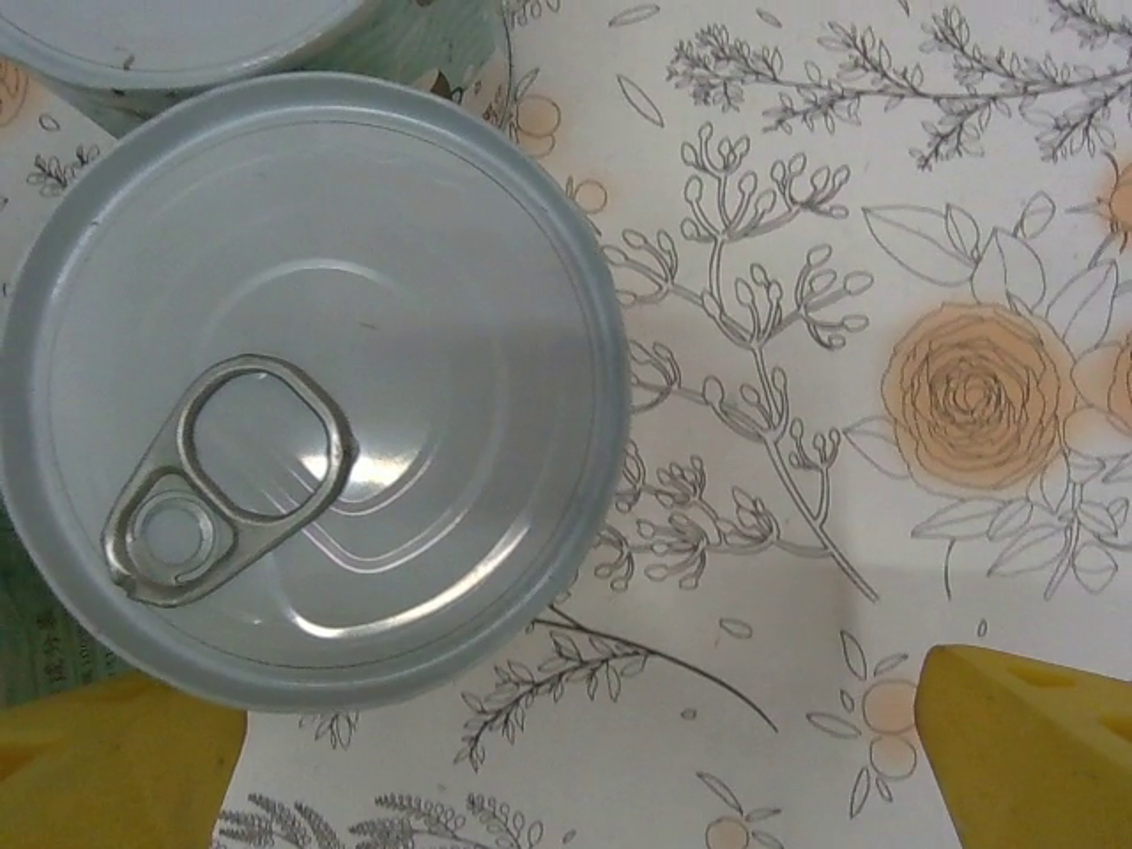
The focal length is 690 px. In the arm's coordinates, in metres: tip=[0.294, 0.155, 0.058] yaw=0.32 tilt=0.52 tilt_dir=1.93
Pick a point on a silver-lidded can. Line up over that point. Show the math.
Silver-lidded can: at (310, 478)
Where the gripper would land: (583, 619)
Offset right in the image ≈ -0.029 m
Offset up in the image ≈ 0.029 m
Image right, in the arm's axes = (cos(yaw), sin(yaw)) = (cos(0.32), sin(0.32)) = (0.949, 0.315)
Image up, in the arm's axes = (-sin(yaw), cos(yaw)) = (-0.315, 0.949)
Move = offset right × image right + offset up × image up = -0.029 × (0.949, 0.315) + 0.029 × (-0.315, 0.949) = (-0.037, 0.018) m
New position = tip + move = (0.294, 0.155) + (-0.037, 0.018) = (0.257, 0.173) m
Length of the move = √((-0.037)² + 0.018²) = 0.041 m
Already lined up (within 0.02 m)? 0.041 ≥ 0.02, so no
